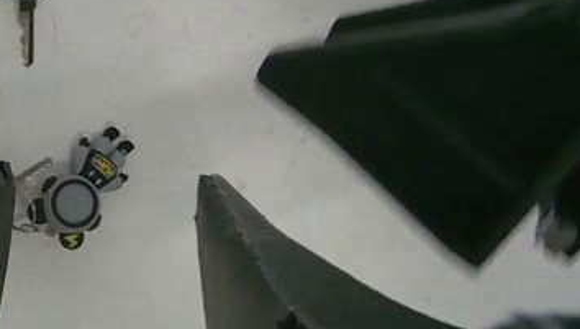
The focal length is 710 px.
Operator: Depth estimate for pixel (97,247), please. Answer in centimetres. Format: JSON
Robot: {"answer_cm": 33.4}
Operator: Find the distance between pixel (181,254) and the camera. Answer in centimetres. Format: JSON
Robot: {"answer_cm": 35.9}
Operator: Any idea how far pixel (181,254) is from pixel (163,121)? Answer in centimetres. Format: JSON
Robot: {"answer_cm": 6.8}
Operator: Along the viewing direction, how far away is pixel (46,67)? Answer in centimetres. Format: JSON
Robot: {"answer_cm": 31.2}
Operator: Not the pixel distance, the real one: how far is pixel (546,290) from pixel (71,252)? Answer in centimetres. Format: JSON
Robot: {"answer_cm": 31.9}
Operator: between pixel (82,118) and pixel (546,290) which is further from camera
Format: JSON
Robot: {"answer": "pixel (546,290)"}
